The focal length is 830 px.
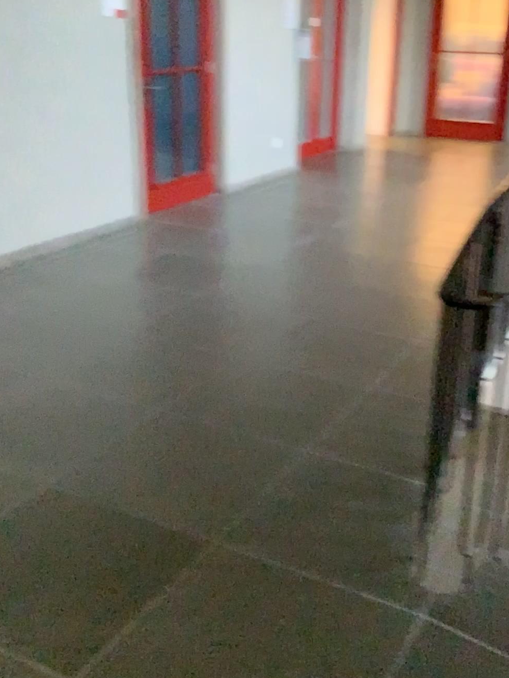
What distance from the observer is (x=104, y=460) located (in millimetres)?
3145

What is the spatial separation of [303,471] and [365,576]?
63 centimetres

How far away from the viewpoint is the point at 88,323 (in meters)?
4.40

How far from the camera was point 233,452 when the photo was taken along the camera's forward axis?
3.22 m

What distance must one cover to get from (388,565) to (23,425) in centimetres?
161

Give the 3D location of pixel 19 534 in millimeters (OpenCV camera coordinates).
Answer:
(-752, 624, 2704)

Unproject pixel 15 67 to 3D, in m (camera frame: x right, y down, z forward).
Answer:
(-1.43, -1.62, 4.97)

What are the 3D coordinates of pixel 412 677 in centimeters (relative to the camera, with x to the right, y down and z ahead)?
(40, 87, 214)

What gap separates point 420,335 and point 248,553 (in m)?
2.05

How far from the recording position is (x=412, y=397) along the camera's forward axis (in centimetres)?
364

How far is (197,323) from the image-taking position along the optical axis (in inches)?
175

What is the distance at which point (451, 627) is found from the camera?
231cm

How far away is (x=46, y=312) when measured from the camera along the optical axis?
14.9ft

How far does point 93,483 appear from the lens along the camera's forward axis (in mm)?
2995

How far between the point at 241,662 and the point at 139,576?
1.52ft

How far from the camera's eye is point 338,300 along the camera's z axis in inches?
190

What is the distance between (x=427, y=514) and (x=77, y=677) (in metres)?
1.22
